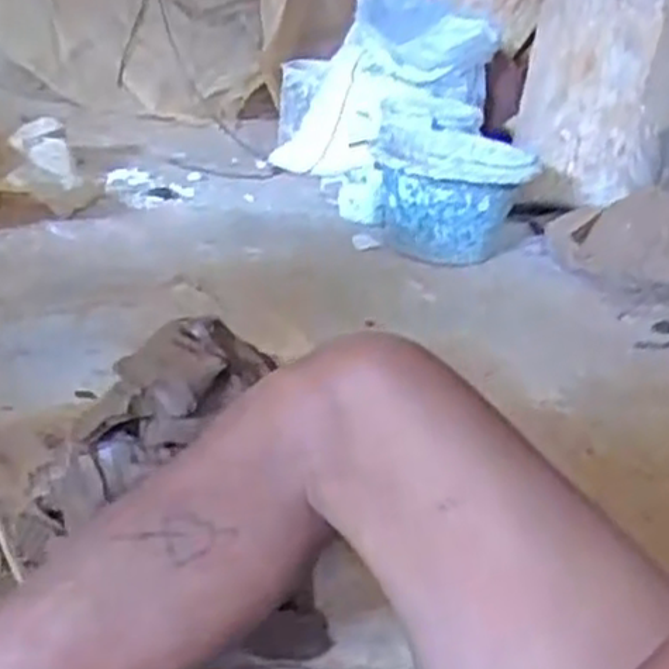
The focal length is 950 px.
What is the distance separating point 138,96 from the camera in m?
1.988

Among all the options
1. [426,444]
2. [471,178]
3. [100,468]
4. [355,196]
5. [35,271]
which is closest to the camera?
[426,444]

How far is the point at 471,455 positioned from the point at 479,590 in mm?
70

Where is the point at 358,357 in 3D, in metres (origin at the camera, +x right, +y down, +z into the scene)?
(0.014, 0.013, 0.573)

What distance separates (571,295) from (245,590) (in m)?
0.941

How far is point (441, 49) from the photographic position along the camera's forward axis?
5.456 feet

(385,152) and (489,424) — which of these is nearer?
(489,424)

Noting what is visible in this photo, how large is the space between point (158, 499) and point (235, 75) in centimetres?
158.5

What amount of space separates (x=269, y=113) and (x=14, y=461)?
1.413 metres

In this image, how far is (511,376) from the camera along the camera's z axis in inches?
44.20

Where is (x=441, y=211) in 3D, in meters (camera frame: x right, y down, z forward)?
(0.151, -0.174, 1.359)

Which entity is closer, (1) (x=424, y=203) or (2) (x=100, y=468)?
(2) (x=100, y=468)

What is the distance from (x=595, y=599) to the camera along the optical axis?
0.515 metres

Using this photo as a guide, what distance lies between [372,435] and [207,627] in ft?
0.452

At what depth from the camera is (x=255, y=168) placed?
1.780m

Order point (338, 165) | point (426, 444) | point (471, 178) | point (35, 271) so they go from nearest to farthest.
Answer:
point (426, 444)
point (35, 271)
point (471, 178)
point (338, 165)

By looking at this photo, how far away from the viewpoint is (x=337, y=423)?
555 millimetres

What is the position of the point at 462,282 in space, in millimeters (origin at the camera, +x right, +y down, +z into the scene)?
(180, -74, 1363)

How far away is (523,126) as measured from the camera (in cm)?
167.4

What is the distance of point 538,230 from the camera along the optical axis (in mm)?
1554

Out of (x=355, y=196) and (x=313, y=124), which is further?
(x=313, y=124)

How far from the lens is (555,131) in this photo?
5.191 ft

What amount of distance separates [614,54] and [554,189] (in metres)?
0.239
